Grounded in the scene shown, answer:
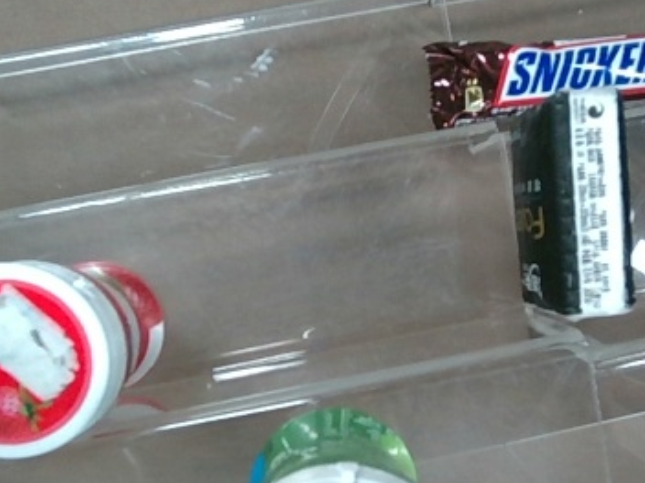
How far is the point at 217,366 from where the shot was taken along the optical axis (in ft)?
1.20

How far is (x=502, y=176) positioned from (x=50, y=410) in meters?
0.25

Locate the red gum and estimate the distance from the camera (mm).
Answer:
(28, 355), 196 mm

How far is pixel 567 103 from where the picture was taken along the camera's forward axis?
0.23 meters

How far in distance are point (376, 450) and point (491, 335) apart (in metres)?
0.18

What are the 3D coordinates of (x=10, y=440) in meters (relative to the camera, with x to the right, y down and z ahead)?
(-0.085, 0.055, 0.196)

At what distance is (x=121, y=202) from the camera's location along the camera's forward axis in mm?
370

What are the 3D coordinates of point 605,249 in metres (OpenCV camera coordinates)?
(0.093, 0.003, 0.226)

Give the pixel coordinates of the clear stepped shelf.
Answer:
[332,222]

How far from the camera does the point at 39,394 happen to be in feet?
0.64

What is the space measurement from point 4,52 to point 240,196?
0.450 feet

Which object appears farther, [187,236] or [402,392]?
[187,236]

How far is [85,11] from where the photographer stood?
372mm

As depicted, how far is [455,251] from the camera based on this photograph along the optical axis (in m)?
0.37

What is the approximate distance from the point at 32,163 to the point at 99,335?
0.20 metres

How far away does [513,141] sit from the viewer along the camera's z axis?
0.27m

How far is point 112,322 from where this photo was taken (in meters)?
0.21

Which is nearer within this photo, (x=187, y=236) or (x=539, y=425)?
(x=539, y=425)
